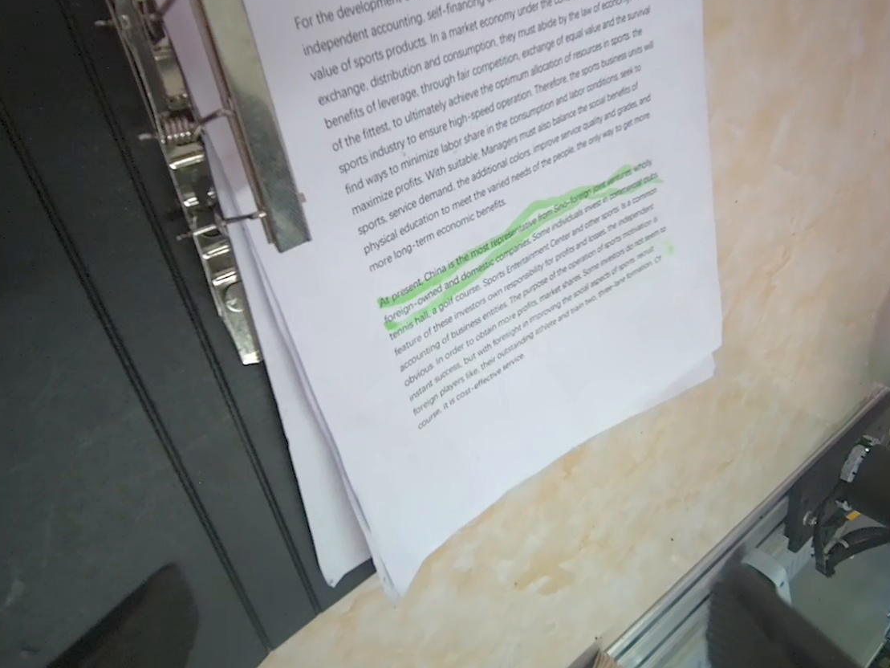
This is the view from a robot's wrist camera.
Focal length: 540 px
In the image, to point at the metal clip near (239, 84), up or down for the end effector?
Up
How big is the sideways gap from the hand to the metal clip near (239, 84), and which way (millimeters)? Roughly is fine.
49 mm left
What's the approach-axis offset to the metal clip near (239, 84) from the fingertips (millimeters)? Roughly is fine.
75 mm
